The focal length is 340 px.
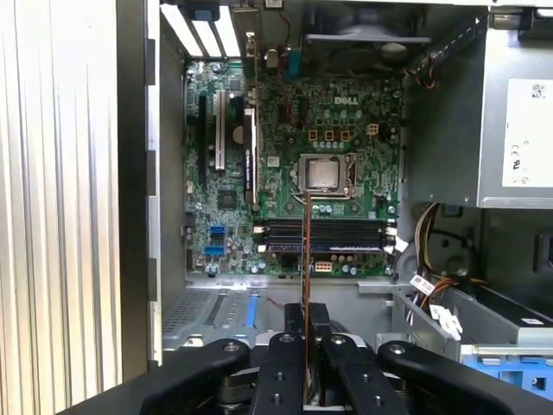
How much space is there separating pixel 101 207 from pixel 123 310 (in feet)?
0.686

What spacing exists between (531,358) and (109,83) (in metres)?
0.494

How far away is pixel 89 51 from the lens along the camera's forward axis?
397 mm

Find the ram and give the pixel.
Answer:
[307, 251]

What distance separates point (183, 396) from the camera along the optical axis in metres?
0.088

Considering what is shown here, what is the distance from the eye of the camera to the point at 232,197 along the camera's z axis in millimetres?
393

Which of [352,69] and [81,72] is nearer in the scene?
[352,69]

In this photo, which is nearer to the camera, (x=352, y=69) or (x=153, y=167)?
(x=153, y=167)

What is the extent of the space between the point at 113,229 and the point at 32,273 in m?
0.122

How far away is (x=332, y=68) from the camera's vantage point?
314 millimetres

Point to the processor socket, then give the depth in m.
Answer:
(324, 173), 0.388 m

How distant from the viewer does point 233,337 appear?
0.908 feet

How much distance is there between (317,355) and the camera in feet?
0.416

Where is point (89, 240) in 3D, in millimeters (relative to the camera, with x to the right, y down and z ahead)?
(-227, 36, 411)

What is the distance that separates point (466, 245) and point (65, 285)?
492 millimetres

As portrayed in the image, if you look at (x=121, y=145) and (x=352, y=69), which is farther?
(x=352, y=69)

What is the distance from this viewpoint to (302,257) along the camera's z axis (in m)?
0.393

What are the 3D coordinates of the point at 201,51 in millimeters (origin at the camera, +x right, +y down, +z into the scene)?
(-81, -172, 366)

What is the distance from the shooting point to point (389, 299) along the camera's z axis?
421 millimetres
